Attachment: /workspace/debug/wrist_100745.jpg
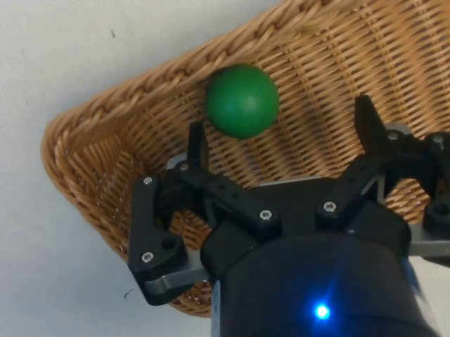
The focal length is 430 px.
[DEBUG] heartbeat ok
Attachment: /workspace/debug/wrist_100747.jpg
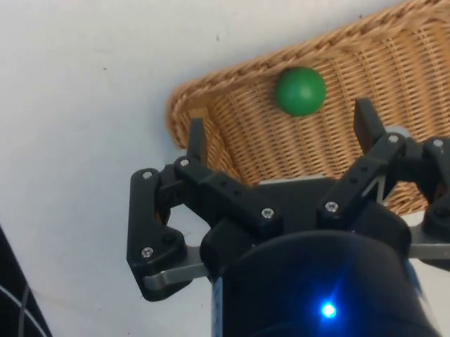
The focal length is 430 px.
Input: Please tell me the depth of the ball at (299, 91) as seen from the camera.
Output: The camera is 360 mm from the ball at (299, 91).
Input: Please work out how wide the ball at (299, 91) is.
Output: Something like 44 mm.
